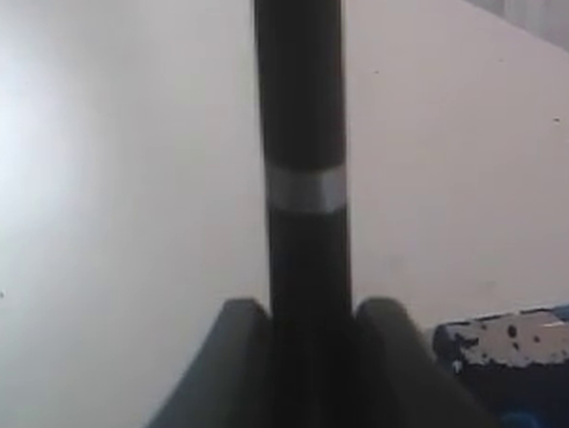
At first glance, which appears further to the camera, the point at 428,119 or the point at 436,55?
the point at 436,55

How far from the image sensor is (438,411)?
8.9 cm

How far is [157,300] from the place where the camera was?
498mm

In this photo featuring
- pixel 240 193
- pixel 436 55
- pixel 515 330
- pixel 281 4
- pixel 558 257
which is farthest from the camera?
pixel 436 55

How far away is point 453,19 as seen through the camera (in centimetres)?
82.1

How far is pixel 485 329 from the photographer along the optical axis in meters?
0.46

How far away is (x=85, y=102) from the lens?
69.9cm

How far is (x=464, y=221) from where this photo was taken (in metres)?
0.55

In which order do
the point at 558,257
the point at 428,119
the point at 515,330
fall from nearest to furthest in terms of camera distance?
the point at 515,330 → the point at 558,257 → the point at 428,119

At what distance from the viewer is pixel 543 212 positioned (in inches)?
22.02

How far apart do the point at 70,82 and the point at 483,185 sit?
0.34m

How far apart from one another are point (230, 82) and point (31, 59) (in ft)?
0.58

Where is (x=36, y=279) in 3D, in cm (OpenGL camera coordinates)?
(-13.5, -3.5, -51.6)

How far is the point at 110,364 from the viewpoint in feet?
1.50

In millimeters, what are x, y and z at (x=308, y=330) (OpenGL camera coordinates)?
(3, -13, -106)

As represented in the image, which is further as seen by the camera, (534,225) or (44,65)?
(44,65)

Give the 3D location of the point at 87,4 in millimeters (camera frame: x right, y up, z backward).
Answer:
(-190, 201, -881)

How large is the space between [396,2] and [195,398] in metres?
0.80

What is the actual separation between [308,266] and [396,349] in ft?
0.04

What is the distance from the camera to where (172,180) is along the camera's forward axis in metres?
0.60

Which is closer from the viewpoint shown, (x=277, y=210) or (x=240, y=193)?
(x=277, y=210)

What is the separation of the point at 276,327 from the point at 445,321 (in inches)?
14.90

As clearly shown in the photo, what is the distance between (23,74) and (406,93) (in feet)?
1.01
